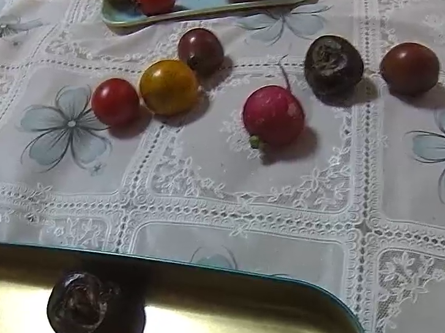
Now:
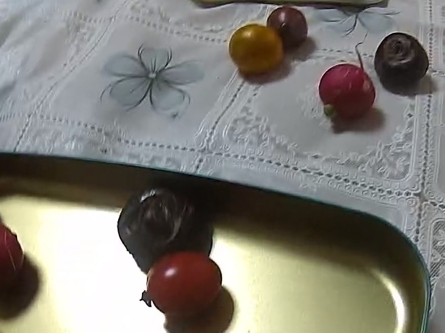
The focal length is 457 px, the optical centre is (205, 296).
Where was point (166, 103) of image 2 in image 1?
[88, 155]
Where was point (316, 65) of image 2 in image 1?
[242, 86]
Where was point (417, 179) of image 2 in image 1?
[358, 207]
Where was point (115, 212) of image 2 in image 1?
[46, 293]
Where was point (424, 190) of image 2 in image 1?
[367, 220]
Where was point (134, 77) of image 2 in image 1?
[53, 130]
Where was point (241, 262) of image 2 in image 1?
[175, 329]
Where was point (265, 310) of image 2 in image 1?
out of view
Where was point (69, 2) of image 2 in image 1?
out of view
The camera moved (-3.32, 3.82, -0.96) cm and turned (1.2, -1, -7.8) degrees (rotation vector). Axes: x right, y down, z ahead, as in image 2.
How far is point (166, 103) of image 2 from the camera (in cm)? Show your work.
Match in image 1: (88, 155)
Lens distortion: too large to triangulate
Depth by eye ≈ 30.6 cm
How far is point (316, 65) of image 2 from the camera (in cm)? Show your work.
Match in image 1: (242, 86)
Lens distortion: too large to triangulate
Depth by eye ≈ 29.9 cm
